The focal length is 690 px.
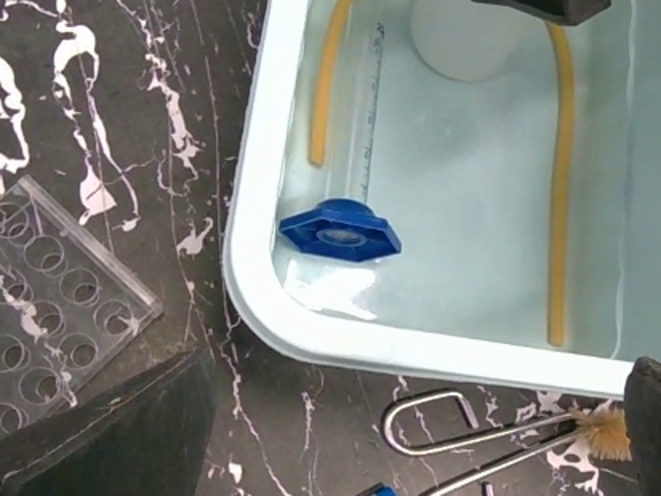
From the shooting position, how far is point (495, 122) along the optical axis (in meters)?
0.39

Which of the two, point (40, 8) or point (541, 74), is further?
point (541, 74)

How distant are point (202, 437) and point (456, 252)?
0.24m

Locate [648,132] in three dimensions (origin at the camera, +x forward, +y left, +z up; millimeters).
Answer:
(342, -165, 60)

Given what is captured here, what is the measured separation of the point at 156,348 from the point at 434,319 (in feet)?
0.45

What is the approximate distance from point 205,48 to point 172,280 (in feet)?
0.39

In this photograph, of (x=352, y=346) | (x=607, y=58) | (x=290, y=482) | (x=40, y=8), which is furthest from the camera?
(x=607, y=58)

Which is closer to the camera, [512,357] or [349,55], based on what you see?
[512,357]

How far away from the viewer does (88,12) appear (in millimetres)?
358

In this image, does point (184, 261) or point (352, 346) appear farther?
point (184, 261)

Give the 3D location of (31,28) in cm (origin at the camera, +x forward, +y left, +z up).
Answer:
(35.1, 13.8, 10.3)

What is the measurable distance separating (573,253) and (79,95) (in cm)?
26.5

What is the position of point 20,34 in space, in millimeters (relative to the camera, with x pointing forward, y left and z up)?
(349, 143, 99)

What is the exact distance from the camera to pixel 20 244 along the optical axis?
327mm

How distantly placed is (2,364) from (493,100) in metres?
0.28

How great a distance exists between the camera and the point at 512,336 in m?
0.36

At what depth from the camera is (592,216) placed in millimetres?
369

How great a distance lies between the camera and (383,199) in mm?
363

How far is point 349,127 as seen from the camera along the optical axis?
36.5 centimetres

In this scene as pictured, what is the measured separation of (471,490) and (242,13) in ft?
0.90

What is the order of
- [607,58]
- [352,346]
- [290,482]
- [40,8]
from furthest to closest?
[607,58]
[40,8]
[290,482]
[352,346]

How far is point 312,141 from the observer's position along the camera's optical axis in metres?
0.36

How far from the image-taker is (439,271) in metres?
0.36
